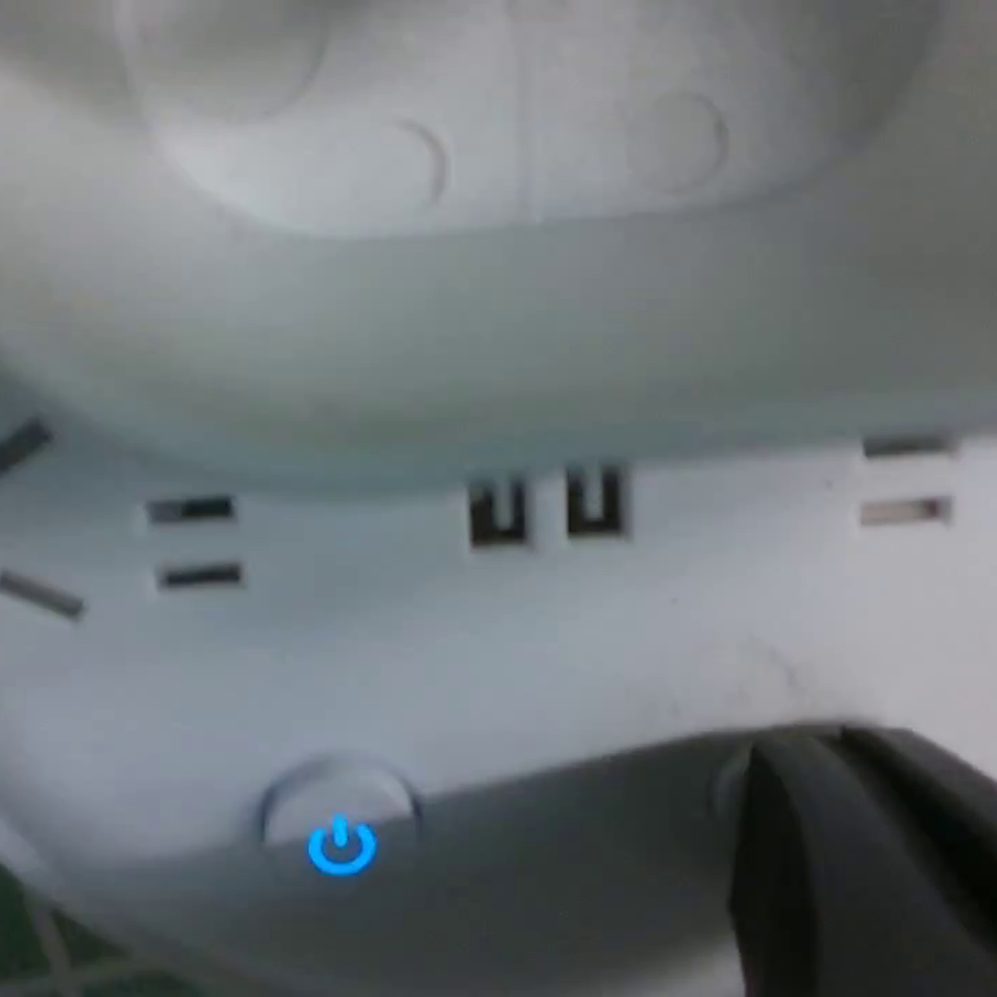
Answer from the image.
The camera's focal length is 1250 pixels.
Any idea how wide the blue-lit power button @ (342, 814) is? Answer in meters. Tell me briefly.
The blue-lit power button @ (342, 814) is approximately 0.015 m in width.

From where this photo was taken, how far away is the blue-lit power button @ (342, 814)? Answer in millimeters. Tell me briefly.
The distance from the camera to the blue-lit power button @ (342, 814) is 120 mm.

